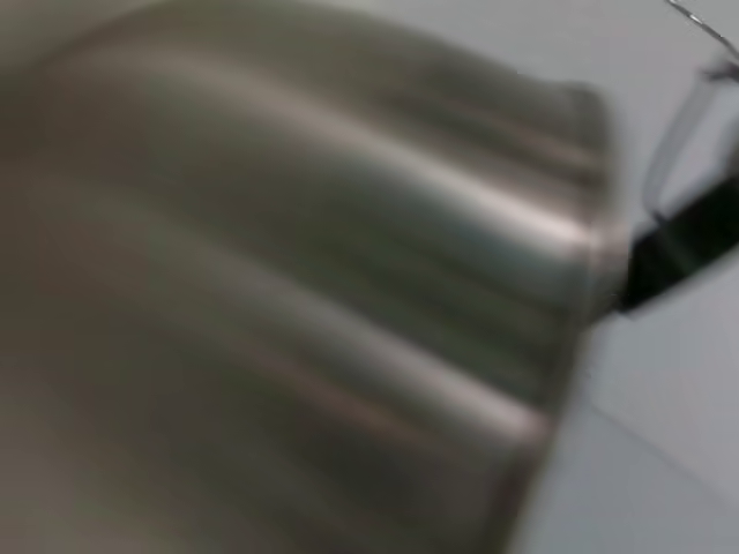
### please estimate depth for the surface at (700,104)
Report lengths in centimeters. No need to be exact.
68

### How far is the surface at (587,84) from where the picture was taken? Report lengths in centimeters. No need to be exact.
69

### Based on this photo, what's the distance between the surface at (701,35) and the surface at (482,44)? Report lengths in centimeters. No need to be exact.
20

### Tell me the distance between the camera and the surface at (657,35). Report lengths in centimeters. No need to be exact.
66

